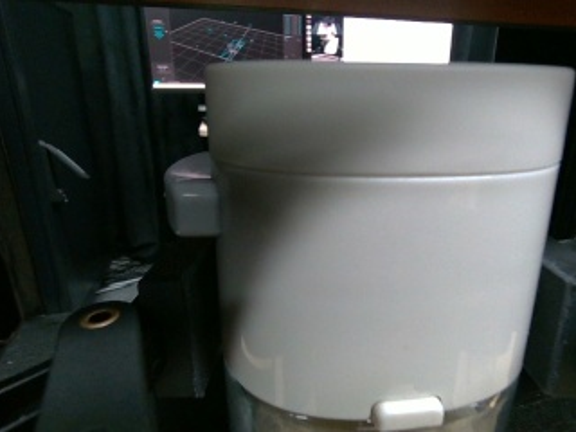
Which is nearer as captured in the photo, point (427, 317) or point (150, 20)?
point (427, 317)

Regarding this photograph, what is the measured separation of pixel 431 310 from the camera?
61 mm

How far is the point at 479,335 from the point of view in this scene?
65mm

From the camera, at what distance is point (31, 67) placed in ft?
4.01

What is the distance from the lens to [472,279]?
6.1 cm

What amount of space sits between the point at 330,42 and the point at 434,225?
1.79 metres

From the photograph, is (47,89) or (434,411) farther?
(47,89)

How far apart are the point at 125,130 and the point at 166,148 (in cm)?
18.3

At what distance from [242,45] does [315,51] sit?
12.34 inches

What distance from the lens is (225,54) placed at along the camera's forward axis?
63.53 inches

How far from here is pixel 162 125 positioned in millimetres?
1772

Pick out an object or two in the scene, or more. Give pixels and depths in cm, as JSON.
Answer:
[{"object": "lidded container", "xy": [386, 243], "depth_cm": 5.8}]

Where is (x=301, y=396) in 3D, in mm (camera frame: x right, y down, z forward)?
(2, 32, 69)

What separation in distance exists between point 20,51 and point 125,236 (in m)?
0.91

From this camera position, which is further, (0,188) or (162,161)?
(162,161)

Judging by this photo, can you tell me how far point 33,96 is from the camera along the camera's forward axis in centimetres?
121.1

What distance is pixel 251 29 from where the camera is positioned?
1.63 m

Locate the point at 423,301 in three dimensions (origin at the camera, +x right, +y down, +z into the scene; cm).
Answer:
(2.2, 1.4, 6.1)
